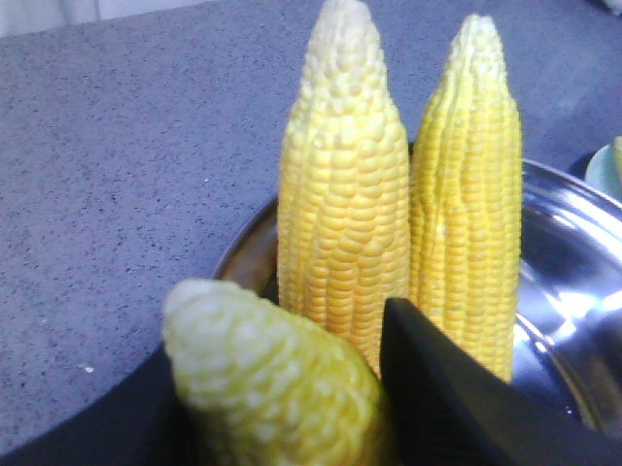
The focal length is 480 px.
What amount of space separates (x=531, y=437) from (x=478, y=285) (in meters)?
0.14

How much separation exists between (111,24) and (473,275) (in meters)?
0.39

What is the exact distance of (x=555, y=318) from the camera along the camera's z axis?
0.837 feet

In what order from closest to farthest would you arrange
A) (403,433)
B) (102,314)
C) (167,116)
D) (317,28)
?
1. (403,433)
2. (317,28)
3. (102,314)
4. (167,116)

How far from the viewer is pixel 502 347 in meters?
0.20

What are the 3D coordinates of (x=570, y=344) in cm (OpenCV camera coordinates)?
(14.1, 7.0, 25.3)

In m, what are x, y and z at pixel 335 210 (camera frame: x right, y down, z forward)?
(0.010, 0.000, 0.146)

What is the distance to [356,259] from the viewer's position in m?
0.15

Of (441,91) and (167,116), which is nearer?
(441,91)

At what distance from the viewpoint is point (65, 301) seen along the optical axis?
289 mm

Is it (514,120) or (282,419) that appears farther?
(514,120)

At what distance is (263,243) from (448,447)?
0.12 meters

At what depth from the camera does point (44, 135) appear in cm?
35.3

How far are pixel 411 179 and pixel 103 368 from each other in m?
0.20

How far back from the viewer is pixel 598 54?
1.859 feet

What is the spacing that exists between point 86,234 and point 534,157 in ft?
1.25

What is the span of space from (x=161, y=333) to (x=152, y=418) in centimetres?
23.3

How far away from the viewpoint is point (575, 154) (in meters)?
0.46

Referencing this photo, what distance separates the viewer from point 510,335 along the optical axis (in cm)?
20.6

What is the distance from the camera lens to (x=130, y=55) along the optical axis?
0.42m

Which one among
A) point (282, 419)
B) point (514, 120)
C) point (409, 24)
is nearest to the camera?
point (282, 419)

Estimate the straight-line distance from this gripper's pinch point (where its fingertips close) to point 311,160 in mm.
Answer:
50

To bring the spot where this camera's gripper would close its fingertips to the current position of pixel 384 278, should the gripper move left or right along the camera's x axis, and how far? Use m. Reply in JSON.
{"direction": "right", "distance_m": 0.028}

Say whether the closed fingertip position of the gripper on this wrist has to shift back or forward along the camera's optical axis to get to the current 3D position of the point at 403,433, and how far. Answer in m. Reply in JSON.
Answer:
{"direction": "back", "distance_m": 0.018}

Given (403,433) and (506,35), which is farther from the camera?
(506,35)

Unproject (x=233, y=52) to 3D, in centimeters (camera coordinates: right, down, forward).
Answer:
(-6.3, -14.6, 44.5)

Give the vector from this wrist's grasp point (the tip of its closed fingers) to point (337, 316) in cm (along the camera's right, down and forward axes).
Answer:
(1.2, 0.6, 4.3)
